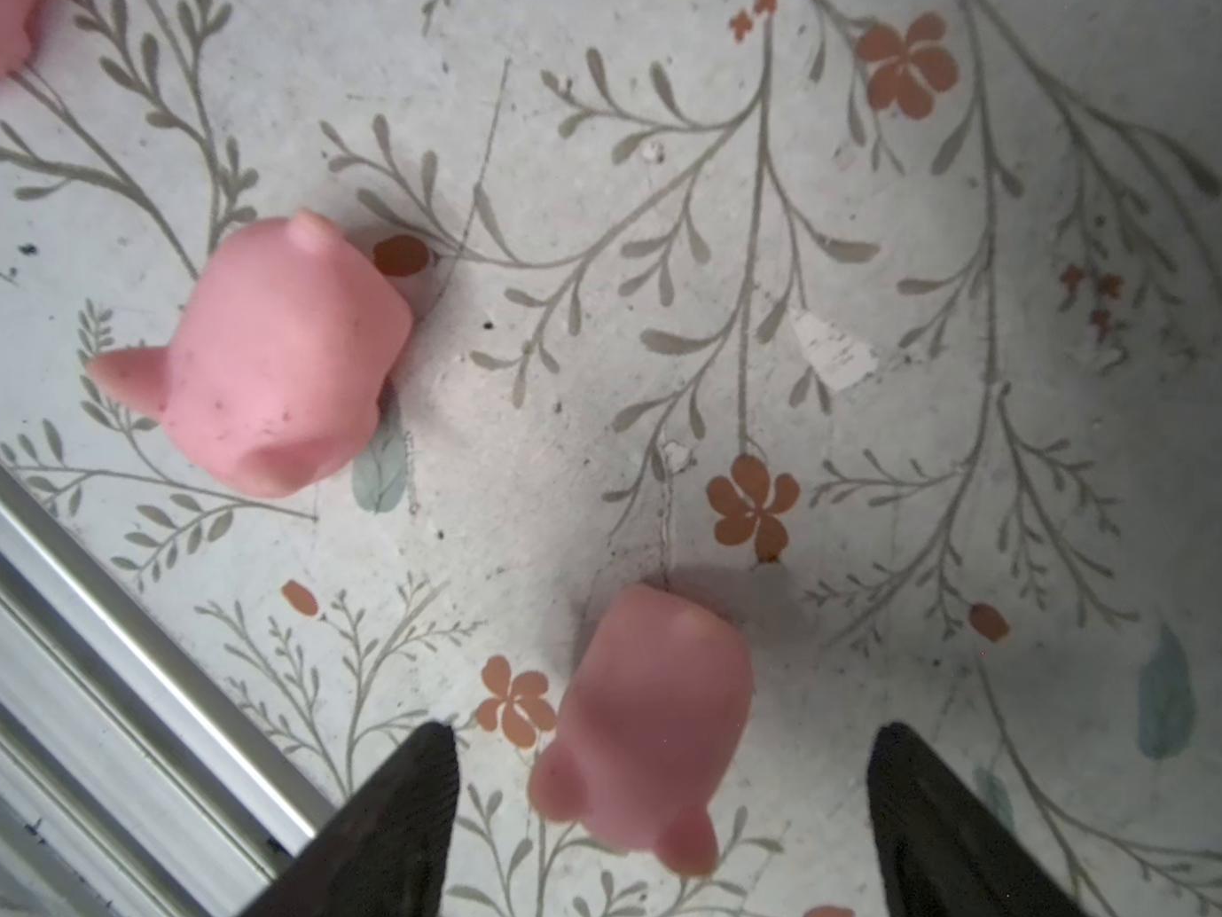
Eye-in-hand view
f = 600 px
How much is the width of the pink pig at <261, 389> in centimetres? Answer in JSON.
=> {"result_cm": 3.9}
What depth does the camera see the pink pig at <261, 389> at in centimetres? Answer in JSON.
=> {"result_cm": 9.0}
